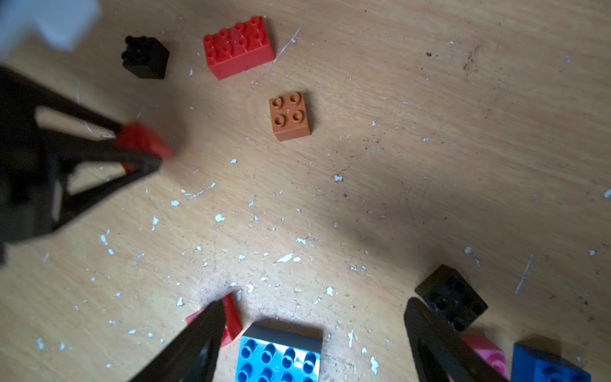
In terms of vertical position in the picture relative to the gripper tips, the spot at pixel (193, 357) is further down.
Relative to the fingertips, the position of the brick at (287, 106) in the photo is higher.
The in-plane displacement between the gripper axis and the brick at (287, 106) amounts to 2.1 cm to the left and 6.4 cm up.
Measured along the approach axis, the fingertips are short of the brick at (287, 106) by 13.7 cm.
